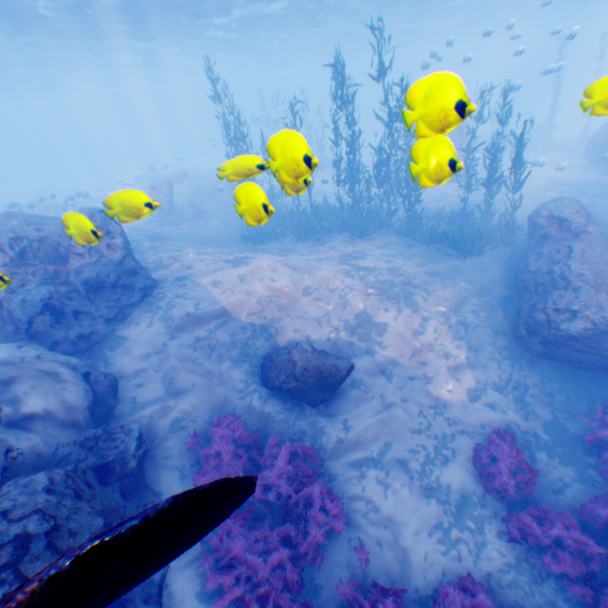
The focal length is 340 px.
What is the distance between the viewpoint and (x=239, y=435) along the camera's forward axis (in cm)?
815

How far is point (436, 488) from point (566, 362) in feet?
17.6

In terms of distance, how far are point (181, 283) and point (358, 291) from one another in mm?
5985

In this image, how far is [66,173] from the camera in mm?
73226

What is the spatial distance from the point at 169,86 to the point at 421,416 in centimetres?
7470

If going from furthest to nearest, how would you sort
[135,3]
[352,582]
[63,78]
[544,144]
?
[63,78]
[544,144]
[135,3]
[352,582]

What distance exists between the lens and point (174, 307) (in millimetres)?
10559

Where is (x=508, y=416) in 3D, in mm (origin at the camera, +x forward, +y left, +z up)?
(8846, -5232, -2866)

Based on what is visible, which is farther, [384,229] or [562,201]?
[384,229]

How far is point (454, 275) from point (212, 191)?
17.4 m

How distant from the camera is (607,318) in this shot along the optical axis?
857 centimetres

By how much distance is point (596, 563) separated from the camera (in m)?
6.33

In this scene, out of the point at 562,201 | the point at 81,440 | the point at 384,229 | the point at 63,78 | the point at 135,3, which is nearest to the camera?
the point at 81,440

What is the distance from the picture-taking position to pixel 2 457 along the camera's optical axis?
5410 mm

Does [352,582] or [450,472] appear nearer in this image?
[352,582]

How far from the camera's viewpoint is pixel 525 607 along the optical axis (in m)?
5.94

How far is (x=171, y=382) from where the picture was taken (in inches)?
355

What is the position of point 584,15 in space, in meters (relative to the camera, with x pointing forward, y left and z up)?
(45.18, -37.51, 38.53)

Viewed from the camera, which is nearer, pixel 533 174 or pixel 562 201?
pixel 562 201

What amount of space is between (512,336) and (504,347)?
0.49 meters

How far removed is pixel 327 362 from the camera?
8008 mm

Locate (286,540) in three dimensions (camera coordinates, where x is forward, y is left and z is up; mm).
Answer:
(6931, 353, -4709)

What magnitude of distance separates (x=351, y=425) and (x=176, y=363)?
492 cm
